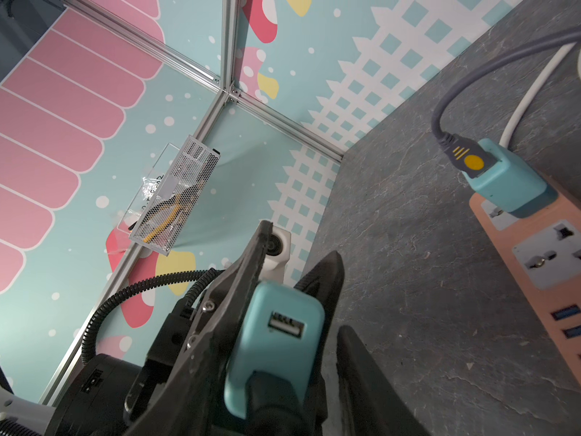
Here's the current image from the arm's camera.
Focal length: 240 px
The gripper-frame vertical offset from the gripper line to the teal charger block @ (269, 350) comes out to 1.5 cm up.
The left/right gap between the gripper fingers and the peach power strip measures 17.6 cm right.
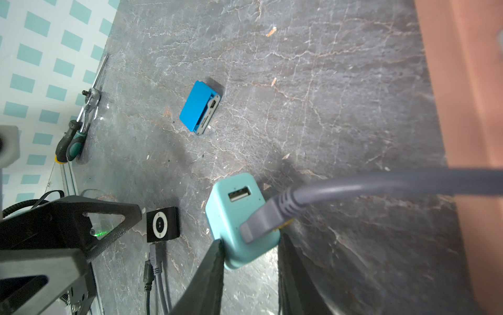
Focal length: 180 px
The gripper-frame vertical offset from the gripper line to the teal charger comes out to 2.2 cm up.
The left/right gap between the gripper fingers and the teal charger measures 0.7 cm left.
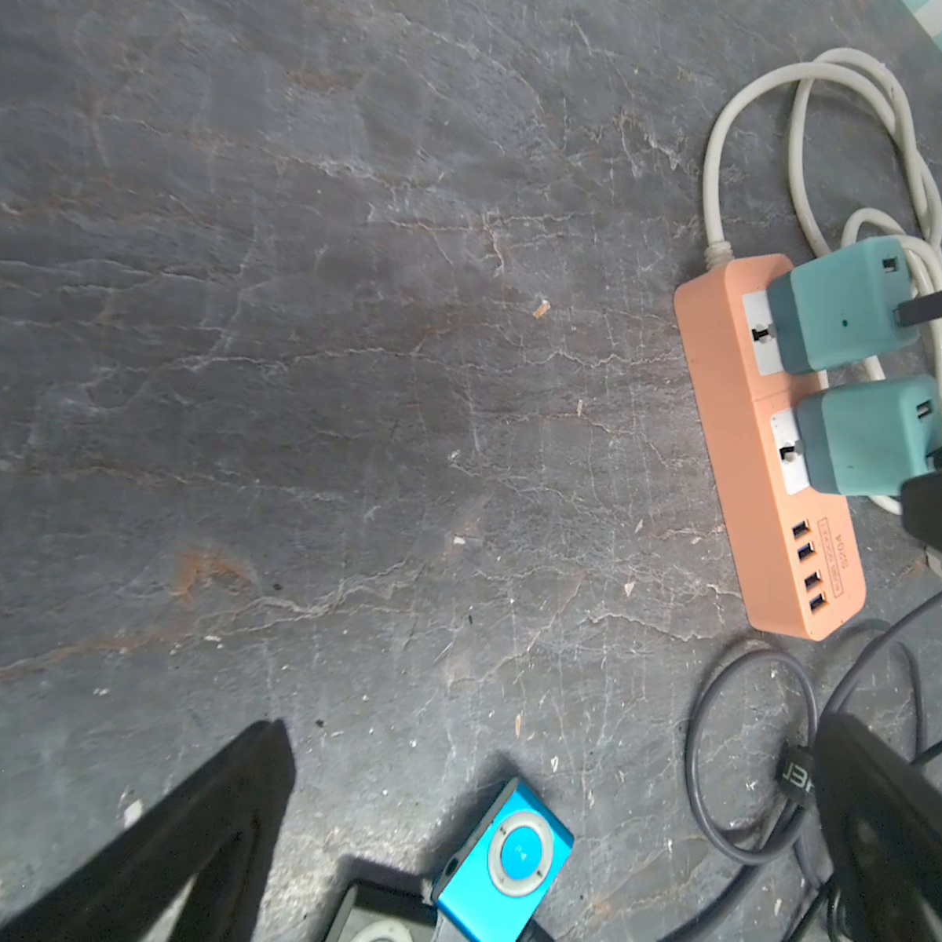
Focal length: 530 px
The gripper-frame vertical offset from the gripper line to the teal adapter @ (834, 302) comes out to 4.5 cm up.
The left/right gap between the gripper fingers and the teal adapter @ (834, 302) measures 11.5 cm right.
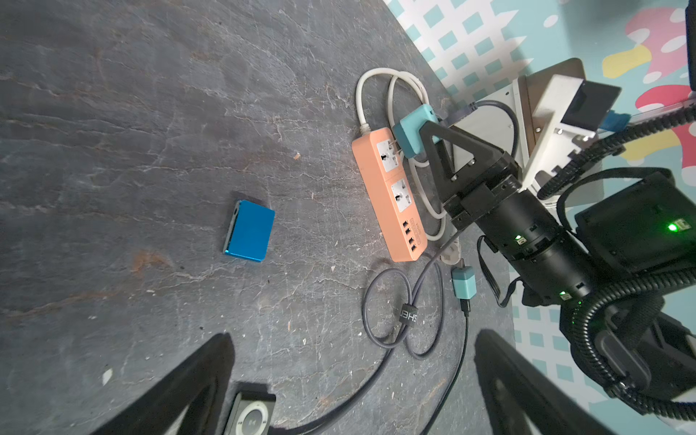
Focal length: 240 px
The gripper-frame vertical offset from the gripper line to the teal adapter @ (407, 130) comes out to 4.1 cm up.
The left/right gap between the gripper fingers and the teal adapter @ (407, 130) measures 6.3 cm right.
